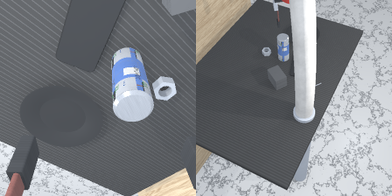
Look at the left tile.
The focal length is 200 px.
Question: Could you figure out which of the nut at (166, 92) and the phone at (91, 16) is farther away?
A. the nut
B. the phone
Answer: A

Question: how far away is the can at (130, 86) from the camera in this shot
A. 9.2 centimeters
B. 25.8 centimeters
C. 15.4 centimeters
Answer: B

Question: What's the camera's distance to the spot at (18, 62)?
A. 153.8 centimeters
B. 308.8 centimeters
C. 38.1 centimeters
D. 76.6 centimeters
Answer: C

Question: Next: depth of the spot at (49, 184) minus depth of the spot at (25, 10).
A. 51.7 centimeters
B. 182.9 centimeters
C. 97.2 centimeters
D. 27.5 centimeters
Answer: B

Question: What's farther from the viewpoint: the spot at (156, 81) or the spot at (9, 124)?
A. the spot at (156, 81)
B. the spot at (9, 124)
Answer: B

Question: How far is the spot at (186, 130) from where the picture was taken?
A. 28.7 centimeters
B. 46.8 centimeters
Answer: B

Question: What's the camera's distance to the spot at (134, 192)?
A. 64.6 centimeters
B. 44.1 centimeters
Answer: A

